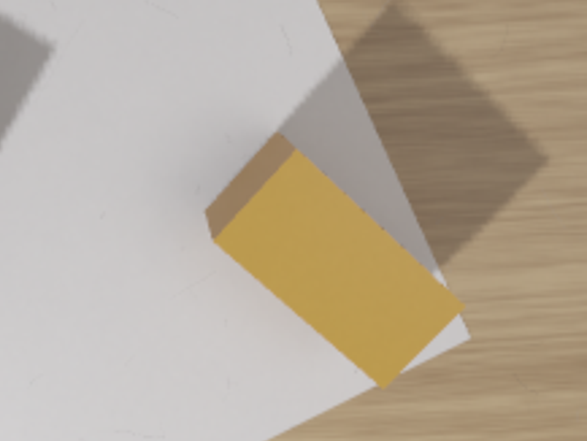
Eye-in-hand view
The actual distance between the block at pixel 328,261 and the surface at 526,331 is close to 0.116 m.
A straight line from the surface at 388,44 to the surface at 144,258 would be 0.123 m long.
Checking the surface at 87,428 against the block at pixel 328,261, the one with less depth is the block at pixel 328,261.
Looking through the camera, the surface at 160,317 is about 0.370 m away.
From the viewpoint of this photo, the surface at 388,44 is 0.361 m away.
In this image, the depth of the surface at 144,258 is roughly 0.364 m.
